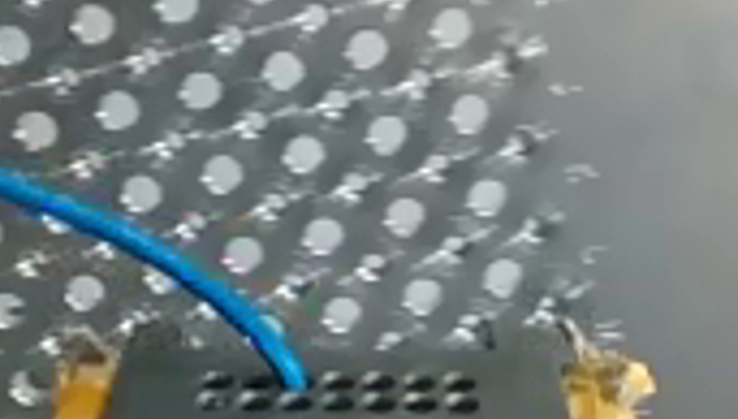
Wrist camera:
Input: If you measured straight from the point at (19, 144) to the point at (468, 114) with a ruler, what would you get in mm? Use a full sentence.
Output: In the real scene, the point at (19, 144) and the point at (468, 114) are separated by 114 mm, point to point.
Input: If you measured straight from the point at (606, 92) to the point at (131, 278) with a ruler, what would you get in mm? Use a full sentence.
Output: In the real scene, the point at (606, 92) and the point at (131, 278) are separated by 129 mm, point to point.
Input: If you measured straight from the point at (429, 209) to the point at (455, 53) with a ruler, what would you get in mm? Use a full sentence.
Output: In the real scene, the point at (429, 209) and the point at (455, 53) are separated by 40 mm, point to point.
Input: How far into the scene is the point at (606, 92), counting from the camera in mm? Use a full sentence.
Output: The camera sees the point at (606, 92) at a depth of 336 mm.
Input: I'd like the distance from the camera to the point at (19, 144). Give it in mm. Use a full sentence.
Output: The point at (19, 144) appears at a camera distance of 329 mm.
Input: Report the depth value at the point at (278, 295). Give it in mm. Use a full sentence.
Output: The distance from the camera to the point at (278, 295) comes out to 344 mm.
Input: Less than 700 mm between the lens and the point at (455, 53)?
Output: yes
